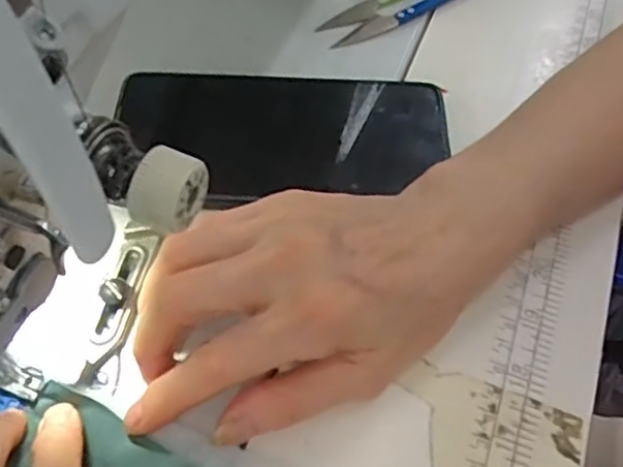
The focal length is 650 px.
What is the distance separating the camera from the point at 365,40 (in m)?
0.37

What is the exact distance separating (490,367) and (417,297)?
0.05 meters

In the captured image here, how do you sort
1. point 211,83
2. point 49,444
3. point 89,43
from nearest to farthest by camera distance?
1. point 89,43
2. point 49,444
3. point 211,83

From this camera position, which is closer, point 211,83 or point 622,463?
point 211,83

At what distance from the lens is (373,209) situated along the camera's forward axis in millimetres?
264

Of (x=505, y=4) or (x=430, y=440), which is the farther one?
(x=505, y=4)

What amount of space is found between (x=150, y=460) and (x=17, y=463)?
46 mm

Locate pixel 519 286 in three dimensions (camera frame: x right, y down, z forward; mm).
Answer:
(92, 23, 287)

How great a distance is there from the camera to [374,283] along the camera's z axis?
0.23 metres

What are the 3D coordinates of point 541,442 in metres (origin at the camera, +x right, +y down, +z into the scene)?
(0.089, 0.080, 0.253)

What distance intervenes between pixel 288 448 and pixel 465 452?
6.7cm

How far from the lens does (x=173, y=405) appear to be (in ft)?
0.78

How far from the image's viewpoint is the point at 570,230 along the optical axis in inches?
11.92

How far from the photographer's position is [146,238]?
0.953 feet

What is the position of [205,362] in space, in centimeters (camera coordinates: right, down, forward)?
(-3.7, 4.4, 23.0)

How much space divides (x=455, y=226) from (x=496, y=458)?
0.09m

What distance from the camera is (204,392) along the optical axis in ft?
0.76

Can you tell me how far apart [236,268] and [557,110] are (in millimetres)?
164

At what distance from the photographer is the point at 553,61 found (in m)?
0.36

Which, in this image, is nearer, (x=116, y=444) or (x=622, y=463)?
(x=116, y=444)

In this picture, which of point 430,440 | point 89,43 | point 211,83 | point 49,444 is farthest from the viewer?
point 211,83

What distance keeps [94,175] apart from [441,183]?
0.501 ft

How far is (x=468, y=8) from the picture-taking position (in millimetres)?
381
